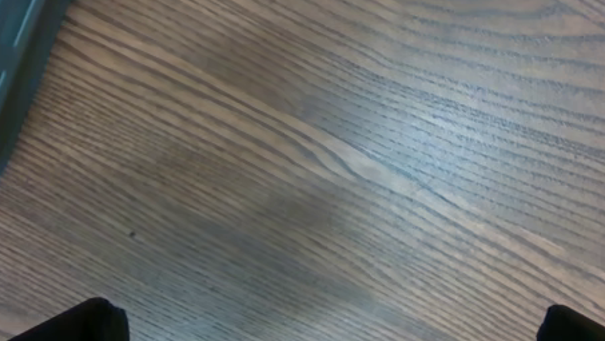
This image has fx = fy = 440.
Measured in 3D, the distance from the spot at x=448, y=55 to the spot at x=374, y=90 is 45 mm.
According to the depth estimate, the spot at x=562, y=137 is 236 mm from the camera.
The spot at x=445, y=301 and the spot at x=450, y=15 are 160 mm apart.
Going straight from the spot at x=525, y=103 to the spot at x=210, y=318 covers 214 mm.
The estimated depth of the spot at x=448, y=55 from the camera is 234 mm.
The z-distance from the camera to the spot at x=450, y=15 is 233 mm.
